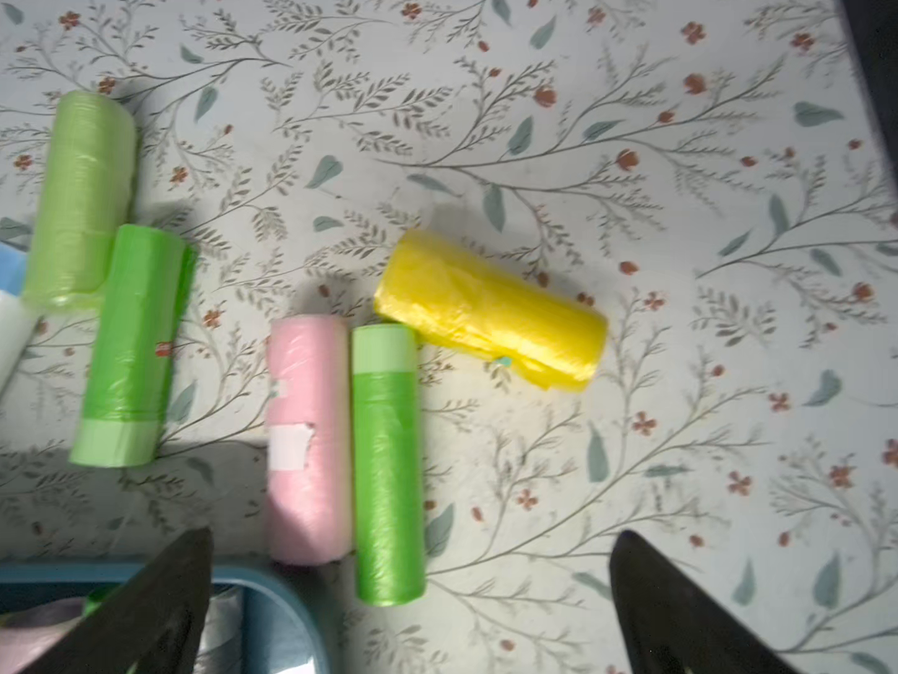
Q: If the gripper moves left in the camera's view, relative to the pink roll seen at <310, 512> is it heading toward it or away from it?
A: toward it
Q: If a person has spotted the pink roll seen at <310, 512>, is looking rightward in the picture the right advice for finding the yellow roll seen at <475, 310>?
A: yes
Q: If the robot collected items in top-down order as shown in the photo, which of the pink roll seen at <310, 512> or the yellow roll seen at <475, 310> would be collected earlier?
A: the yellow roll
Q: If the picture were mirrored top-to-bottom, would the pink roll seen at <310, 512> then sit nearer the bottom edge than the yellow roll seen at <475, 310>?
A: no
